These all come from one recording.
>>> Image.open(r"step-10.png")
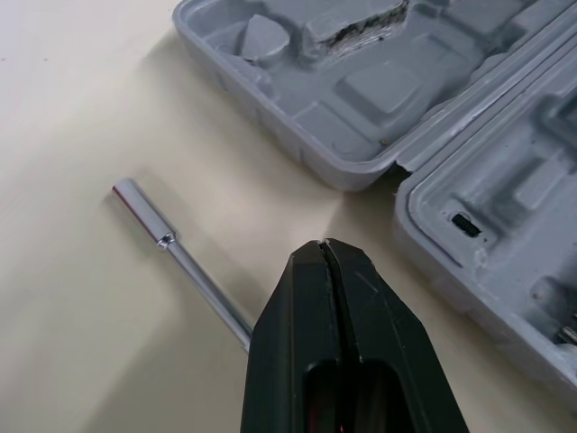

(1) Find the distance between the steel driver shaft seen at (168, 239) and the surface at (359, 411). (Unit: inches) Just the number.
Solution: 3.4
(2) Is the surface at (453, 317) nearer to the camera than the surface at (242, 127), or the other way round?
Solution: surface at (453, 317)
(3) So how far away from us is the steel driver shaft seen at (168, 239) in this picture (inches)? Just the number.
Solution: 4.9
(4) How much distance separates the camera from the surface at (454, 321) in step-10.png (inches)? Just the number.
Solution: 4.6
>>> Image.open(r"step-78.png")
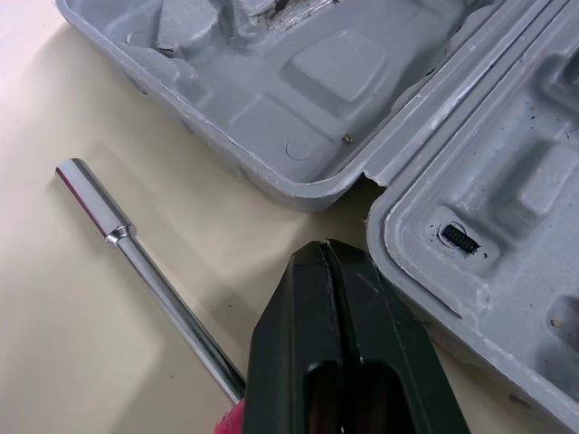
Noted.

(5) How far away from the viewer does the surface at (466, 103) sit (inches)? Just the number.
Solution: 4.0
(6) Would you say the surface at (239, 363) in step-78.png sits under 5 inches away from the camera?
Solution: yep
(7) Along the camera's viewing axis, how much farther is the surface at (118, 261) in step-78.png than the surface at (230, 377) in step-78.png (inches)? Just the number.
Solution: 0.8
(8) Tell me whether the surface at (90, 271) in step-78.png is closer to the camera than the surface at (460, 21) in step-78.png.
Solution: yep
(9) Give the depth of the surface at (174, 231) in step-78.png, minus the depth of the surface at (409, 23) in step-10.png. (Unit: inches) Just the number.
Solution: -2.6
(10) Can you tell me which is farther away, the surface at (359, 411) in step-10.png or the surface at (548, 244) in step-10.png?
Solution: surface at (548, 244) in step-10.png
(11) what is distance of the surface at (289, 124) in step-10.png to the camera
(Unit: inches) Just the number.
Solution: 5.1
